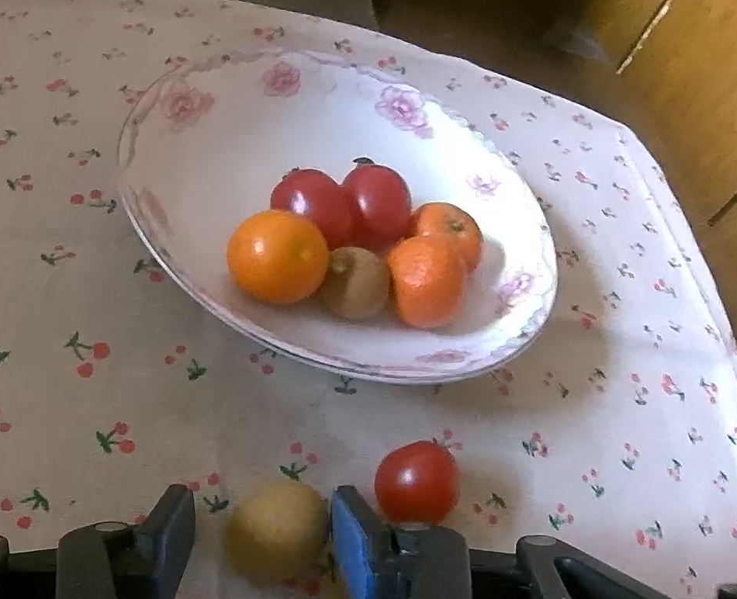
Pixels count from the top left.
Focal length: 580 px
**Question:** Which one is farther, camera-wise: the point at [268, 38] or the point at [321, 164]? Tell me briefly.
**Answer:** The point at [268, 38] lies farther out.

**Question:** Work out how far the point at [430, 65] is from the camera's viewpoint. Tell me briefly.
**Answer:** Roughly 15.1 inches.

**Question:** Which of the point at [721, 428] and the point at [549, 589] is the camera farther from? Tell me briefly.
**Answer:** I think the point at [721, 428].

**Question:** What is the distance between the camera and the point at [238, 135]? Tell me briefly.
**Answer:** I'd estimate 10.1 inches.

